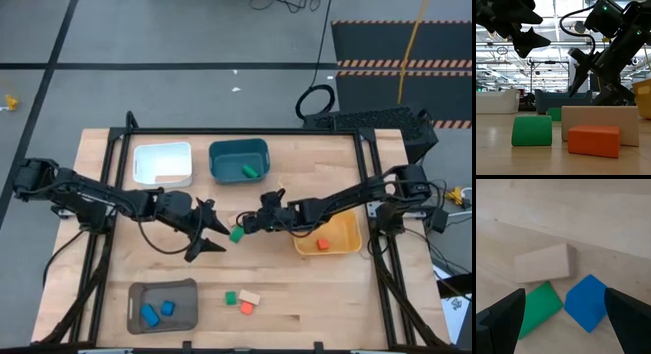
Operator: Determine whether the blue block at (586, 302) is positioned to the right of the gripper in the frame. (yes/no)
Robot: Yes
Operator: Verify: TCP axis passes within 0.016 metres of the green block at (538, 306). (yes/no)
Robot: No
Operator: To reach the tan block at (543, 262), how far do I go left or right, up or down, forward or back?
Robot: Left by 0.016 metres / up by 0.008 metres / forward by 0.042 metres
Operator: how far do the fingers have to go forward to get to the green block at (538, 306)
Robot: Approximately 0.028 metres
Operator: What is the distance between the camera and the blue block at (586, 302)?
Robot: Approximately 0.117 metres
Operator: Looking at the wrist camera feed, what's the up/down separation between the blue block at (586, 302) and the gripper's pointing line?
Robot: Down by 0.010 metres
